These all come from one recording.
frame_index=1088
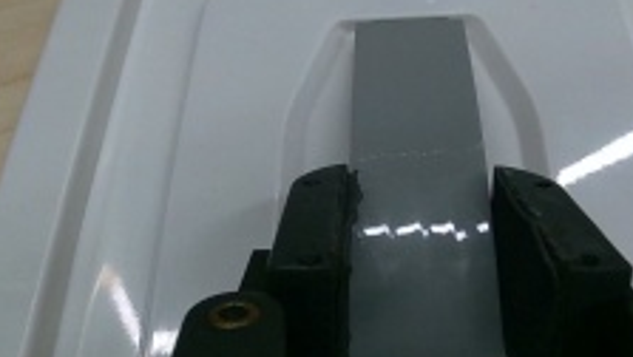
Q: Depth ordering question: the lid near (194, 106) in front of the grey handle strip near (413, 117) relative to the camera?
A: no
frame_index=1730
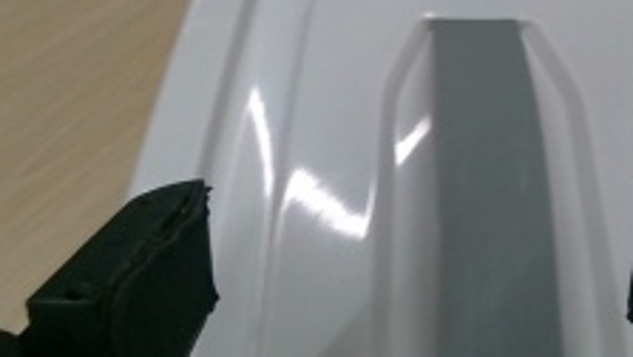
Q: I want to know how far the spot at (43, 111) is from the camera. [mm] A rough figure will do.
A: 351 mm
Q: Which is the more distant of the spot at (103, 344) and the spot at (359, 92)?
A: the spot at (359, 92)
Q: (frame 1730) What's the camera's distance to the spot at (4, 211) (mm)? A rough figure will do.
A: 317 mm
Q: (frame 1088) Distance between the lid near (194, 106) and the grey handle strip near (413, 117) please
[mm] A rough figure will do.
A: 50 mm
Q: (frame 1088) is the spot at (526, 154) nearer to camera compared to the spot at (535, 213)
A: no
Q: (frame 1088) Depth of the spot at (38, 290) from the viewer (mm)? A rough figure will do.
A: 131 mm
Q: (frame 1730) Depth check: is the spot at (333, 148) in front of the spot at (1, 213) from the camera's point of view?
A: yes
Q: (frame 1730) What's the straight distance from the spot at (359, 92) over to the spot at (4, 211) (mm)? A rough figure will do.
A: 185 mm
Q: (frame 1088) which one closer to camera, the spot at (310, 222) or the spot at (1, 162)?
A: the spot at (310, 222)
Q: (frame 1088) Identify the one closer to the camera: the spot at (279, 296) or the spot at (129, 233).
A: the spot at (279, 296)
